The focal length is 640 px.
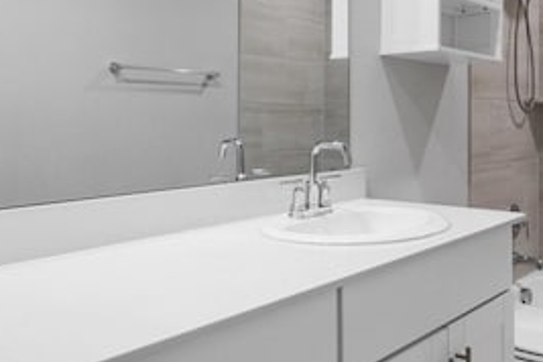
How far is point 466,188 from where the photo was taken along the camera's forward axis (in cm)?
265

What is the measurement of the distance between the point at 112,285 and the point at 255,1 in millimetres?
947

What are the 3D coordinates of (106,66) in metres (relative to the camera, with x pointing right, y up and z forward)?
(-0.35, 0.26, 1.42)

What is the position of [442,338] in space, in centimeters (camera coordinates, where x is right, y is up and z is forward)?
(39, -35, 146)

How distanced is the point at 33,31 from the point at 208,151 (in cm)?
52

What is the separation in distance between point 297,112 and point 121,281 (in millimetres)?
906

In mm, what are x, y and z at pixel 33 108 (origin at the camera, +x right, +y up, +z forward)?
(-468, 149, 1313)

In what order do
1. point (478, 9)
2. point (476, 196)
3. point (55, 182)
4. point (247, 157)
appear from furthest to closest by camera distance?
point (476, 196) > point (478, 9) > point (247, 157) > point (55, 182)

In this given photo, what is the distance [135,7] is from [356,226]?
0.85m

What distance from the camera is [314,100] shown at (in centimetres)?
194

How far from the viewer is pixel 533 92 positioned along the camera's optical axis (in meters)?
3.17

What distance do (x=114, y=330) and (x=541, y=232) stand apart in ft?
9.48

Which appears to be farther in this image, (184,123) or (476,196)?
(476,196)

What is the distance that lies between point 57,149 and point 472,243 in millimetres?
975

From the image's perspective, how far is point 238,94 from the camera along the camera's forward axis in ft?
5.64

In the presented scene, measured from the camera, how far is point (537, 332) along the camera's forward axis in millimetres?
2310

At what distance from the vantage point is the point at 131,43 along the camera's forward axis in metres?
1.46

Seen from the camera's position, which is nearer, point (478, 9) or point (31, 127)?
point (31, 127)

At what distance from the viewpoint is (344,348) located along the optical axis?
3.91 feet

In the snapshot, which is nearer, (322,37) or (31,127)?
(31,127)

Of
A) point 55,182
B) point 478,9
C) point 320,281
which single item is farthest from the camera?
point 478,9

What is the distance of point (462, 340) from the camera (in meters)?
1.53

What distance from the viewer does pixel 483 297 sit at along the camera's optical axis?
5.30 ft
